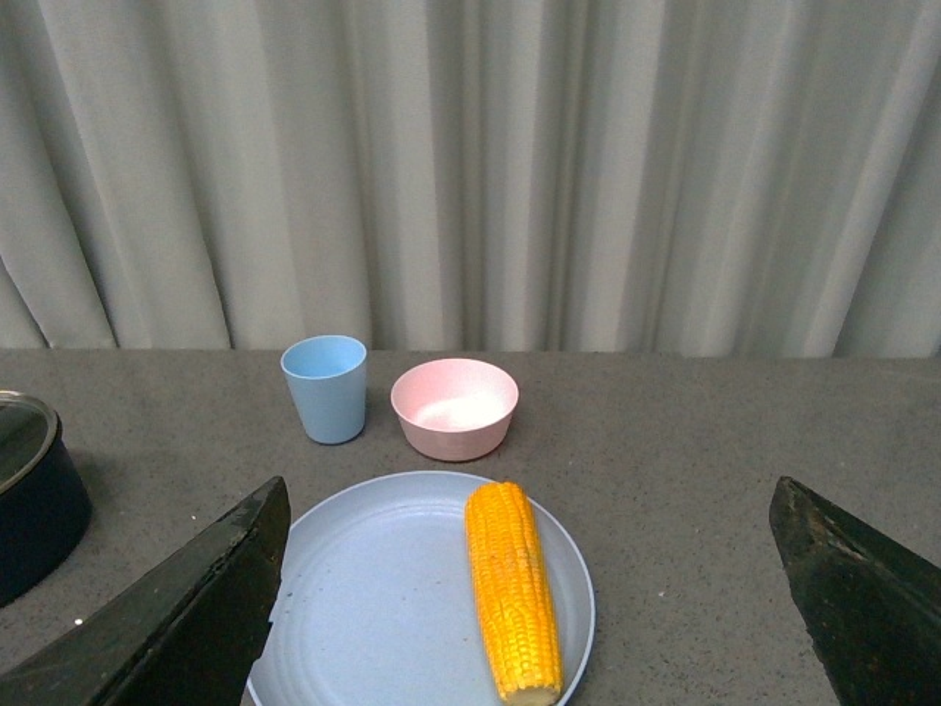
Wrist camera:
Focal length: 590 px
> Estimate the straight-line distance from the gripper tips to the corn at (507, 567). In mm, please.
I estimate 286 mm.
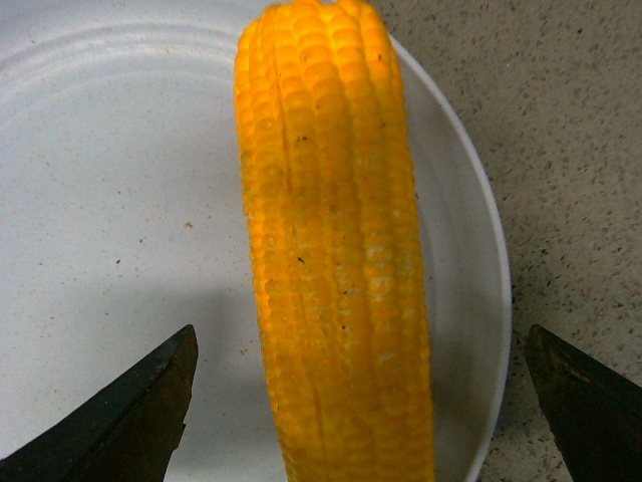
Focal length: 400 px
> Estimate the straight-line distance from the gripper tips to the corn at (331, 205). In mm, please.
I estimate 34 mm.
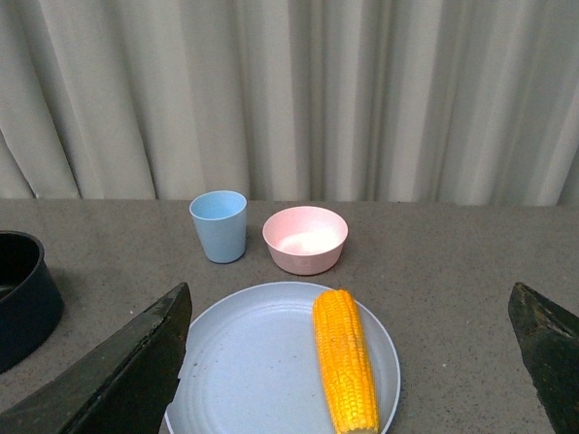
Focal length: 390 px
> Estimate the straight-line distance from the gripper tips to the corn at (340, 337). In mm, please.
I estimate 286 mm.
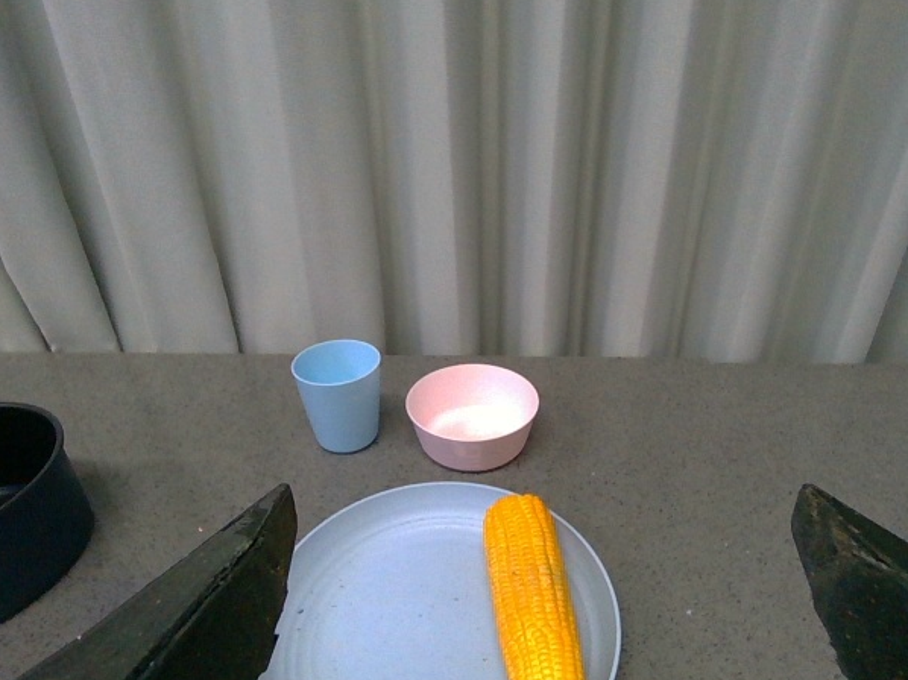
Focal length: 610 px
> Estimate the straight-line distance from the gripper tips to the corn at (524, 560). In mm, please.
I estimate 290 mm.
